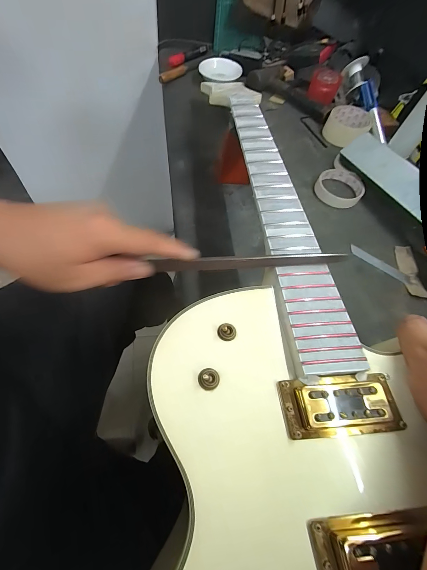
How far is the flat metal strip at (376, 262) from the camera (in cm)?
41.0
